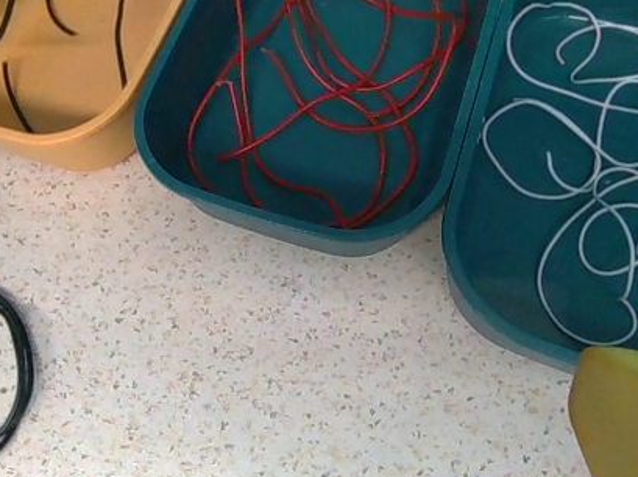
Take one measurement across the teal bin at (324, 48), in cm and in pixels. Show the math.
Physical size ~ 16.4 cm
Opposite edges: (183, 9), (475, 90)
Size in pixels = sqrt((475 - 183)**2 + (90 - 9)**2) = 303 px
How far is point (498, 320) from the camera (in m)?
0.252
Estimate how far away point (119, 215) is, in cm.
36.6
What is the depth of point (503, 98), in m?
0.364
